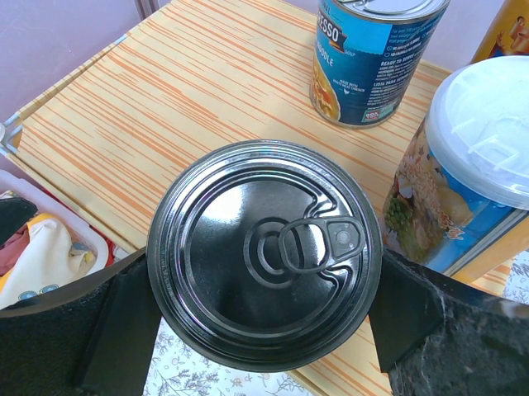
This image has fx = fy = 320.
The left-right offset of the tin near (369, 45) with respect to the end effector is 0.066 m to the right.
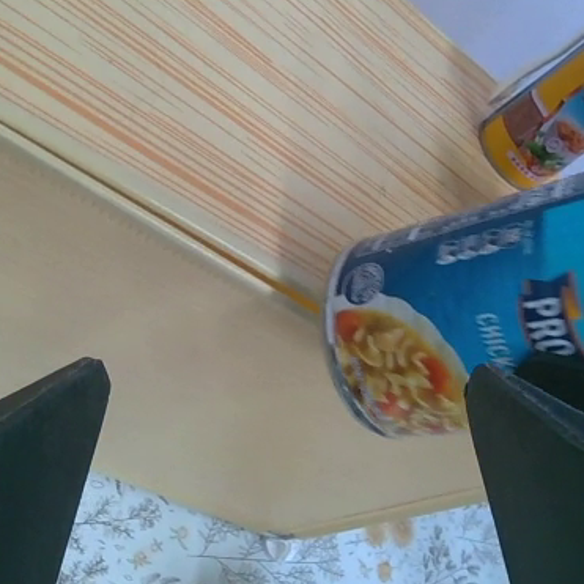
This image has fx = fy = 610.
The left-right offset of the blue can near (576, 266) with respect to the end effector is 0.080 m to the right.
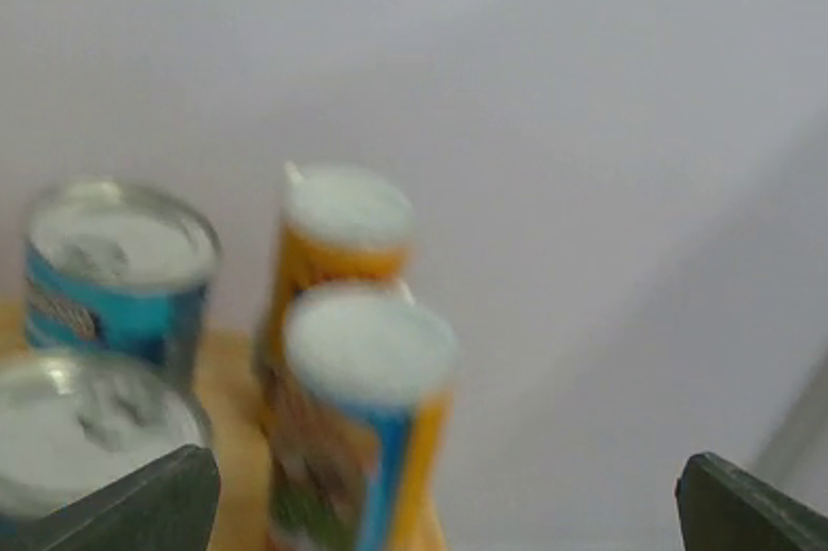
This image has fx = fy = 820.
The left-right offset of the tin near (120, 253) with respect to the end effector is 0.142 m to the left.
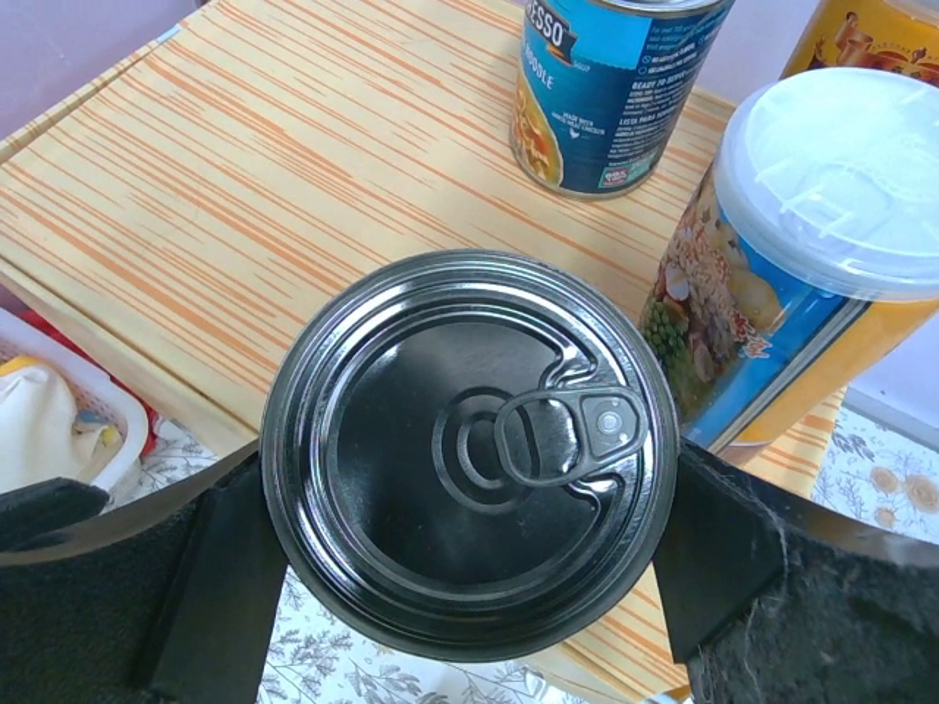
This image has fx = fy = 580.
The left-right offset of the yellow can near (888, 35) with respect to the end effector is 0.128 m to the right.
